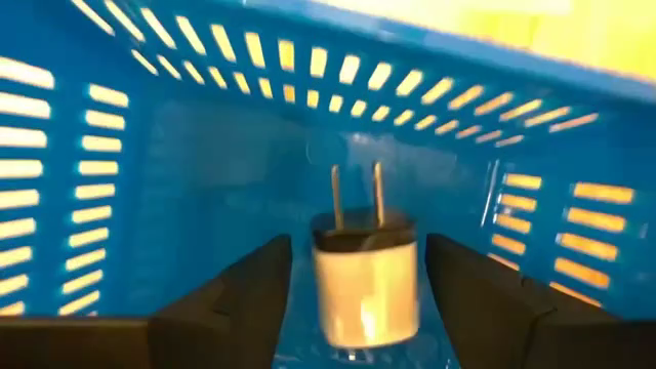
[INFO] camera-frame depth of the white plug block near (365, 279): 8.7 cm
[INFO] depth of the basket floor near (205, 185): 10.8 cm
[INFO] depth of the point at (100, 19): 7.2 cm
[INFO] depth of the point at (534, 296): 6.5 cm
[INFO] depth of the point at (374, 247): 8.7 cm
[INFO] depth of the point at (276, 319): 8.5 cm
